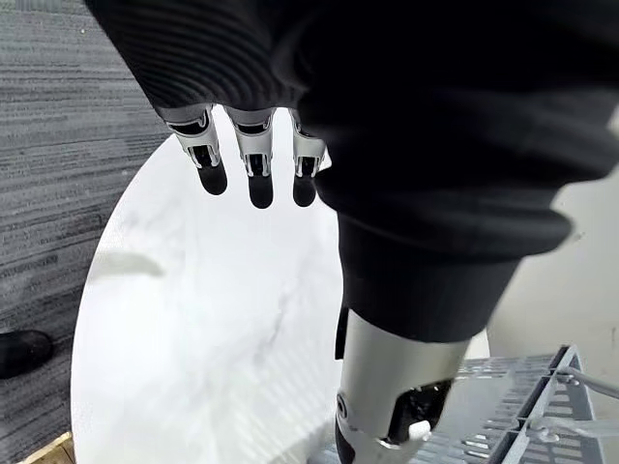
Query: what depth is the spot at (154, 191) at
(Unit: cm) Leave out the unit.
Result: 25.8
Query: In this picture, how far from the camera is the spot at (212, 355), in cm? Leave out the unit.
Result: 26.6
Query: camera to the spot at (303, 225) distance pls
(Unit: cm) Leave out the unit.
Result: 37.2
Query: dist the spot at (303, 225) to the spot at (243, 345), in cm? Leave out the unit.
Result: 15.8
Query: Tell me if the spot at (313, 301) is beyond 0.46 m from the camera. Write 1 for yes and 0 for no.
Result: 0
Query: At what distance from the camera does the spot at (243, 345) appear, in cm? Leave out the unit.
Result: 28.9
